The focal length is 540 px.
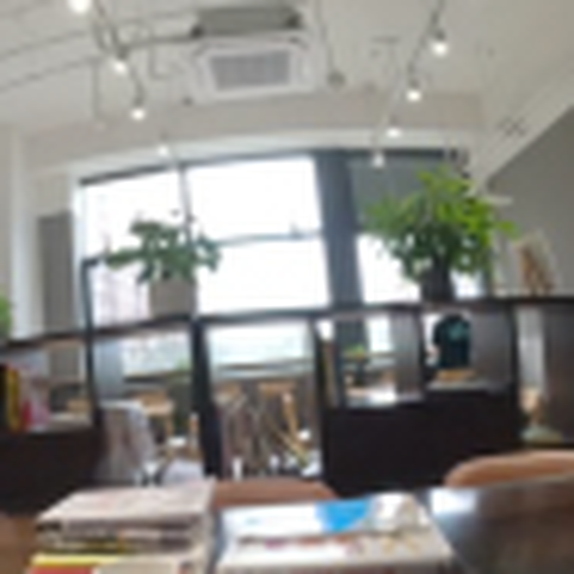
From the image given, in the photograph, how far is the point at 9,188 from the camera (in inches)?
224.99

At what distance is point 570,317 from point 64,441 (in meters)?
2.019

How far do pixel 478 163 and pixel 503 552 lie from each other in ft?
21.386

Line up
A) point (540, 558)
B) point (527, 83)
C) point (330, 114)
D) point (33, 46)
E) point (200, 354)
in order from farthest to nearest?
point (330, 114), point (527, 83), point (33, 46), point (200, 354), point (540, 558)

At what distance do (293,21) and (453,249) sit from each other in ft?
7.537

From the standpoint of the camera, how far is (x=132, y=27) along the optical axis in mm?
4373

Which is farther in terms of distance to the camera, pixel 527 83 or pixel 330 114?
pixel 330 114

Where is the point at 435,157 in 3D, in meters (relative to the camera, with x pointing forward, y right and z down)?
(6.665, 1.907, -1.737)

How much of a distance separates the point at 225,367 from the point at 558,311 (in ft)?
13.679

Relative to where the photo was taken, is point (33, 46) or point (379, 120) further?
point (379, 120)

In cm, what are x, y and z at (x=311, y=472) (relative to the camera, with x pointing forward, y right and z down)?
(174.9, 9.2, 61.6)

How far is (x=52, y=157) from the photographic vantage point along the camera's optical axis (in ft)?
19.969

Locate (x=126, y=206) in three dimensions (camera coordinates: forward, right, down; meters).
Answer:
(6.439, -1.923, -1.052)

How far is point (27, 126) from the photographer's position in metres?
5.775

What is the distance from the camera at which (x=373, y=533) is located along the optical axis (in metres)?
0.632

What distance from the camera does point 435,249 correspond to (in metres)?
1.987

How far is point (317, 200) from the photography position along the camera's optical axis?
6495 millimetres

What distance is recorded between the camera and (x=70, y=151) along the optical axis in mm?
6103

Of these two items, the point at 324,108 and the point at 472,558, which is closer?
the point at 472,558

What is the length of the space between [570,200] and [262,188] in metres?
3.540

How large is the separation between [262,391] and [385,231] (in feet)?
11.531

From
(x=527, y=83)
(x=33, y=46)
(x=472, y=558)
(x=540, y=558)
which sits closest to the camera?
(x=540, y=558)

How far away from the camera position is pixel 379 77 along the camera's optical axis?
19.089 feet
